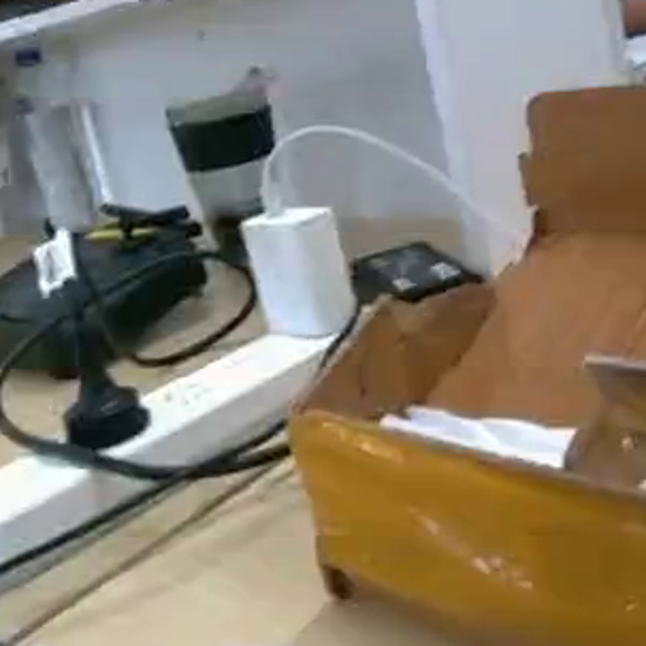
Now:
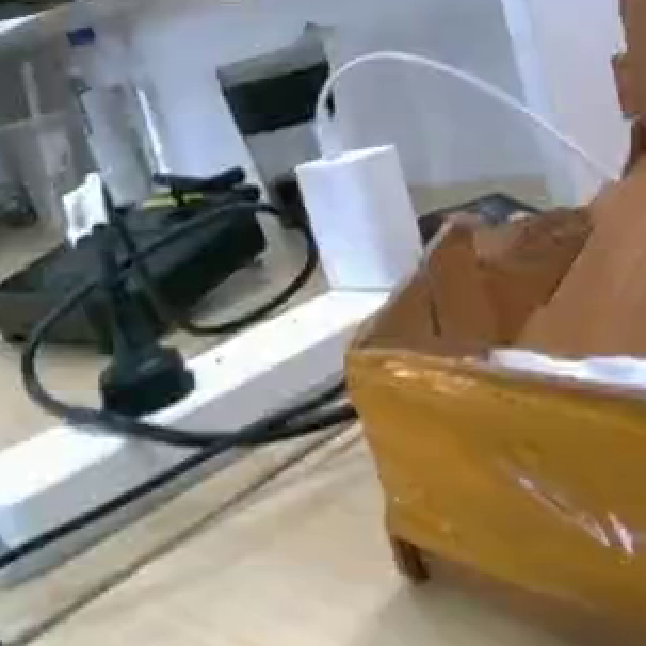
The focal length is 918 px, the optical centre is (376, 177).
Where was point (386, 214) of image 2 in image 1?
[322, 274]
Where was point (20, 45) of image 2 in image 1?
out of view
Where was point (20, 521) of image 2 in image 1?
out of view
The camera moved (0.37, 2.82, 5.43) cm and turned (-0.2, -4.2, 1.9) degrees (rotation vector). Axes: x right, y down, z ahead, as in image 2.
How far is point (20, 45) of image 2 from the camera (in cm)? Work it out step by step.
Match in image 1: out of view, so can't triangulate
Depth by eye ≈ 113.9 cm
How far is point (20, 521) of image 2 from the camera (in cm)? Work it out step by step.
Match in image 1: out of view, so can't triangulate
Depth by eye ≈ 30.0 cm
